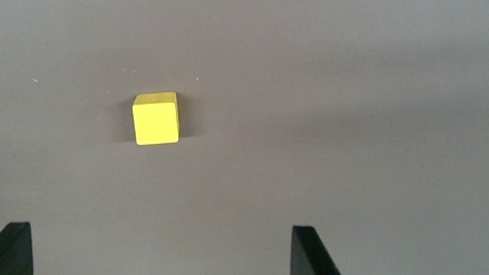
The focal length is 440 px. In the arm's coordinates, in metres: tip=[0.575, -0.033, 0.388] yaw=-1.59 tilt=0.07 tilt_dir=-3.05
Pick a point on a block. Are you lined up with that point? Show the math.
Block: pixel (155, 119)
Spot straight below the gripper: (180, 66)
Gap right in the picture ≈ -0.028 m
Gap up in the picture ≈ -0.052 m
Picture right, in the arm's axes = (cos(yaw), sin(yaw)) = (cos(-1.59), sin(-1.59)) = (-0.019, -1.000)
Picture up, in the arm's axes = (-sin(yaw), cos(yaw)) = (1.000, -0.019)
Move = gap right × picture right + gap up × picture up = -0.028 × (-0.019, -1.000) + (-0.052) × (1.000, -0.019) = (-0.051, 0.029) m
Goal = tip + move = (0.575, -0.033) + (-0.051, 0.029) = (0.524, -0.004) m
Distance to move = √((-0.051)² + 0.029²) = 0.059 m
Lined up (within 0.02 m)? 0.059 ≥ 0.02, so no
